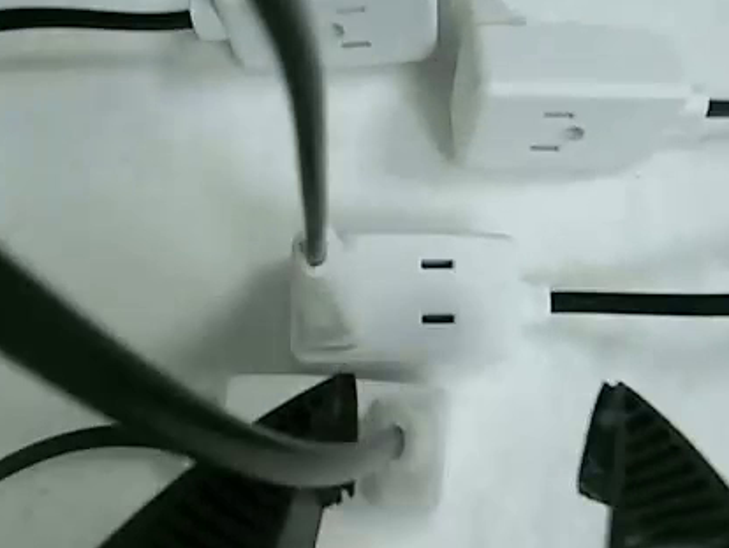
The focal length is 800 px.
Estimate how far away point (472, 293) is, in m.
0.179
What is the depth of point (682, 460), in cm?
10.8
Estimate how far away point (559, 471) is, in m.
0.184
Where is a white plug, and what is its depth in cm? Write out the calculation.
Pixel: (550, 96)
Endpoints: (458, 56), (678, 60)
Apparent size = √((678 − 458)² + (60 − 56)²) = 220 px
Actual size ≈ 5.0 cm
Depth = focal length × actual size ÷ apparent size = 800 × 5.0 ÷ 220 = 18.2 cm
